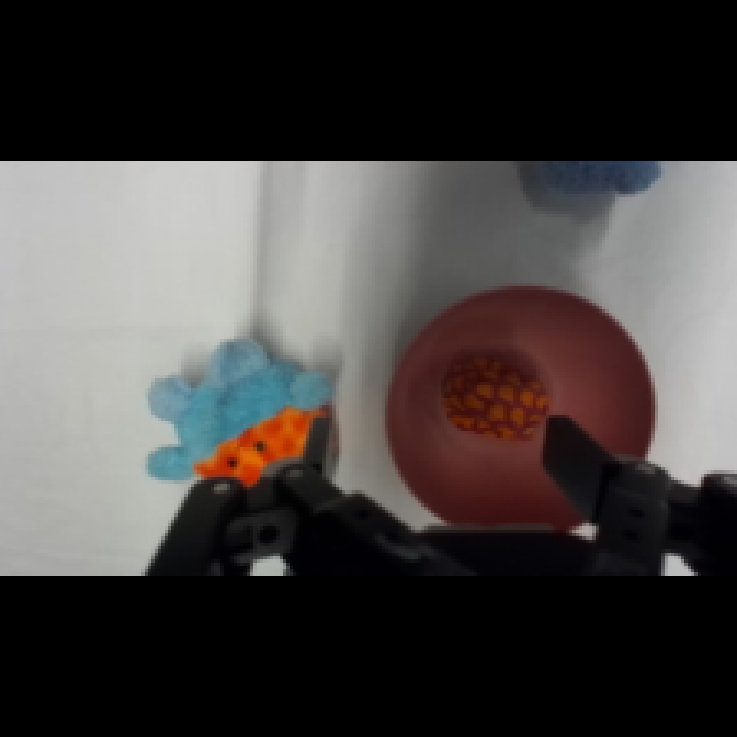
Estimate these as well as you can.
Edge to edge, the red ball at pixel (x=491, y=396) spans 3.1 inches.
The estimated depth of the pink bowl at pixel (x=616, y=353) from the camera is 10.6 inches.
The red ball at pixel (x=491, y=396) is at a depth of 12.1 inches.
